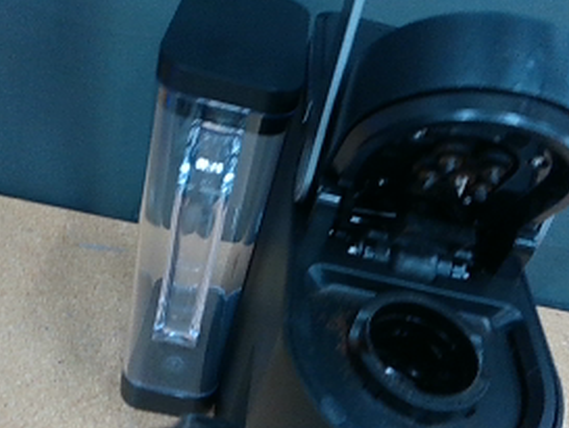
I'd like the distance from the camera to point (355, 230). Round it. 30cm.
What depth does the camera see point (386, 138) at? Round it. 24cm.
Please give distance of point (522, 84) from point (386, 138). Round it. 5cm.
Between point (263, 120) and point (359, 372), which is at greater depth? Point (263, 120).
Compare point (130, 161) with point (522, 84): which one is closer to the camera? Point (522, 84).
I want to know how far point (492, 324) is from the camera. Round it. 30cm.
